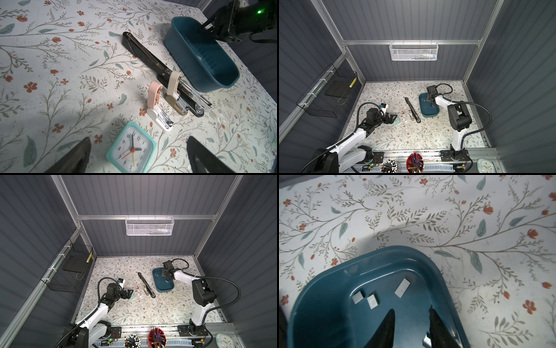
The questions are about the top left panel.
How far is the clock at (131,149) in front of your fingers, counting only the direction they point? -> 3.2 cm
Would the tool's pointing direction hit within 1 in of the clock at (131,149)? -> nope
